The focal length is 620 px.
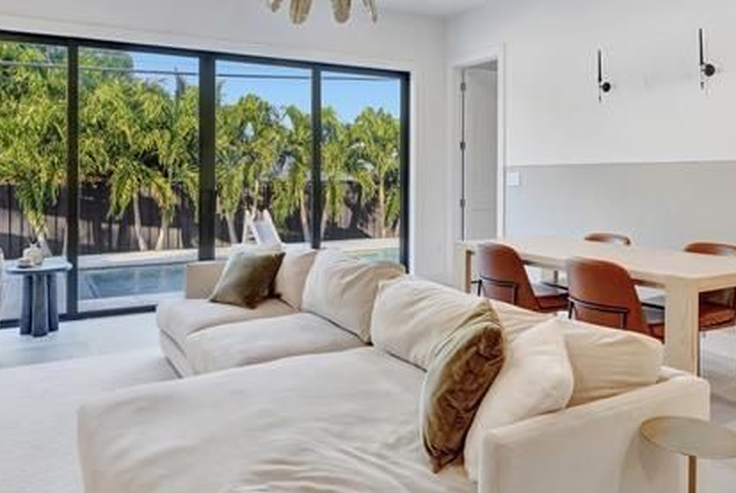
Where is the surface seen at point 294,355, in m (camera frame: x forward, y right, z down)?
(2.70, -0.31, 0.45)

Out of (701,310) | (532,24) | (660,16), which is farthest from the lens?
(532,24)

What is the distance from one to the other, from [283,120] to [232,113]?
1.66ft

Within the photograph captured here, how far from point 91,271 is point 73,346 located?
96 centimetres

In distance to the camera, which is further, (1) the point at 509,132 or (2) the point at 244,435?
(1) the point at 509,132

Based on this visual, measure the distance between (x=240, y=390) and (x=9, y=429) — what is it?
4.97ft

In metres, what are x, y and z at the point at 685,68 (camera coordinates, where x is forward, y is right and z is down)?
(4.19, 2.25, -1.27)

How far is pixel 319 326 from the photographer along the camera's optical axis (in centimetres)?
304

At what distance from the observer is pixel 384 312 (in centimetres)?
255

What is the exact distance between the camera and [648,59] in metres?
4.43

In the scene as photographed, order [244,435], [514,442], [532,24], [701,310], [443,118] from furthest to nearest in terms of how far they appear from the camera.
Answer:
[443,118], [532,24], [701,310], [244,435], [514,442]

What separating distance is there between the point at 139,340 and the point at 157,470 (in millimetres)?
3053

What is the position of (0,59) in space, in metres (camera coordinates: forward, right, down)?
(4.65, -2.78, -1.43)

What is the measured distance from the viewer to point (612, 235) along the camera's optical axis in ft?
14.5

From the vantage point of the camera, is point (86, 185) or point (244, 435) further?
point (86, 185)

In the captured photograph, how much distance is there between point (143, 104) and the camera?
5.17m

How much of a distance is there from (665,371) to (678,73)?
3.18 m

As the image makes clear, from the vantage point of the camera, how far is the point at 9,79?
4.69 meters

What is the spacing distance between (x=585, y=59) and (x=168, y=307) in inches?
147

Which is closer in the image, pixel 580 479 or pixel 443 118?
pixel 580 479

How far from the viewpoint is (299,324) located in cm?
306

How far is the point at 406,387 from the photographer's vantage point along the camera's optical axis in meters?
2.17

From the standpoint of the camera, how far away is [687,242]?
427cm
